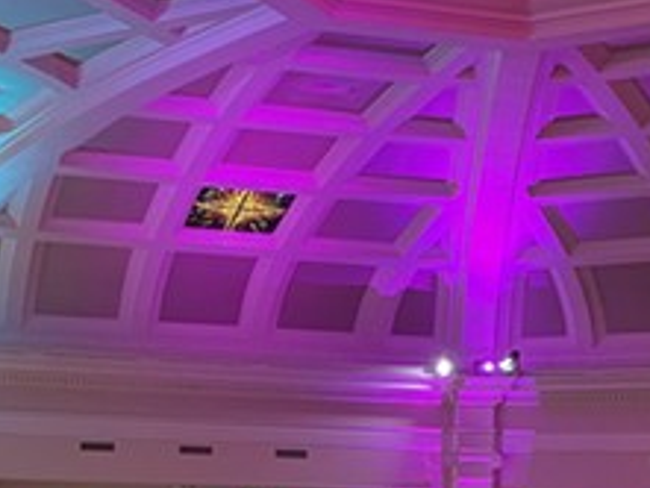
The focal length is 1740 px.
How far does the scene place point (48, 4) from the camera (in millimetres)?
17758

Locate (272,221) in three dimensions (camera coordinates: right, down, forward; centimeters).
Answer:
(-77, -32, 2524)

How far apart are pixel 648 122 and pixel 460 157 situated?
109 inches

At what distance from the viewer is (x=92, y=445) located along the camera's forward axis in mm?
25992

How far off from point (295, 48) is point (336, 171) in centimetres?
401

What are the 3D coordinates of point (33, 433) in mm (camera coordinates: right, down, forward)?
(-4322, 2813, 25553)

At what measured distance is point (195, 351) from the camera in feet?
86.5

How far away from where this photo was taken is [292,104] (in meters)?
22.5

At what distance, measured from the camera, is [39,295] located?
25481 mm

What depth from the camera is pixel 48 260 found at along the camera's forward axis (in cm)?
2508

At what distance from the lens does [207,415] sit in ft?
88.0

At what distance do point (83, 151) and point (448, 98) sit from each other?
4850 millimetres

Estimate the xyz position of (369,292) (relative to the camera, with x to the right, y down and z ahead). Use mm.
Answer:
(683, 759, 27175)

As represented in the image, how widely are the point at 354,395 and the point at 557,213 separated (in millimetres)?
4523

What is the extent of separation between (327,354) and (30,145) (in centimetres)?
807

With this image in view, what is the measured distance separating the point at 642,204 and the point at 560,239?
1460mm

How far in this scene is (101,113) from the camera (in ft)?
66.3

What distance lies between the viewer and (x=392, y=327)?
91.1 ft
